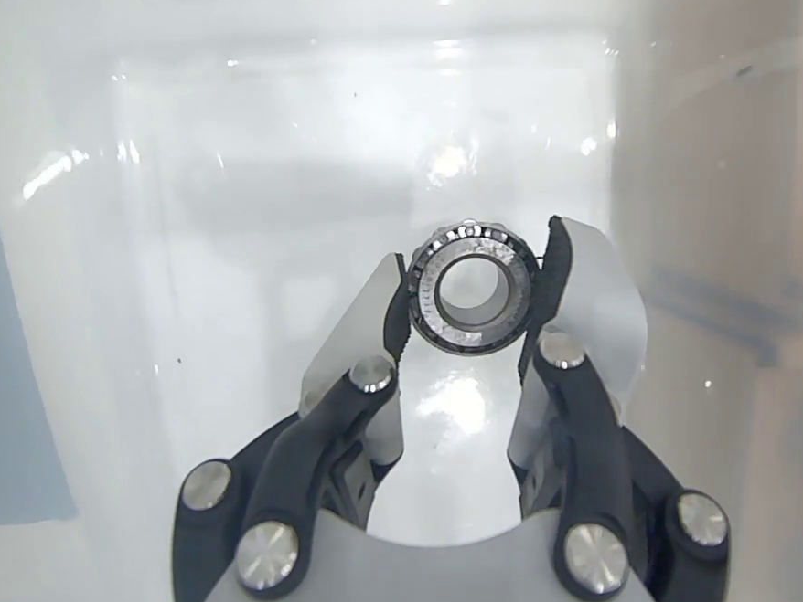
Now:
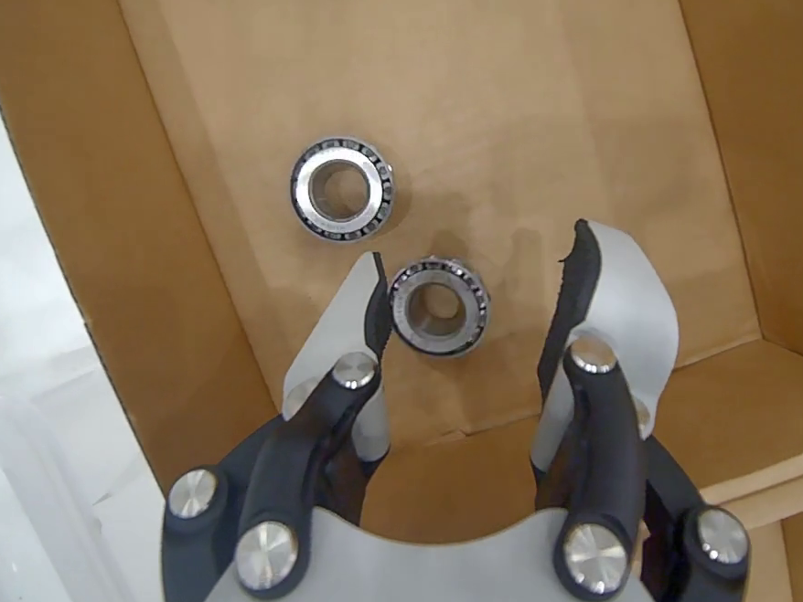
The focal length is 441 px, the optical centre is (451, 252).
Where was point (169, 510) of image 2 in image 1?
on the gripper
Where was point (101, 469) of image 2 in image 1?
[397, 188]
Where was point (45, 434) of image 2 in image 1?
[329, 123]
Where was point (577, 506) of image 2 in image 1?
on the gripper
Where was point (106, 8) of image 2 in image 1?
out of view
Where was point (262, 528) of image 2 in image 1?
on the gripper
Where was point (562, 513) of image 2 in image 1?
on the gripper
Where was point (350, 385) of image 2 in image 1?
on the gripper
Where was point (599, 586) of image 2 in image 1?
on the gripper
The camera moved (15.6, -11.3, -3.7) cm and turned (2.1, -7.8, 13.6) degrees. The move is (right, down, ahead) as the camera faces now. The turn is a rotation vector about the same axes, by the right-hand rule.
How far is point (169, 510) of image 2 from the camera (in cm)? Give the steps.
Same point in image 1: it moves with the camera, so can't triangulate
Depth by eye ≈ 6.7 cm
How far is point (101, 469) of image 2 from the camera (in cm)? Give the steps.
Same point in image 1: (397, 188)
Lens distortion: too large to triangulate
Depth by eye ≈ 19.0 cm
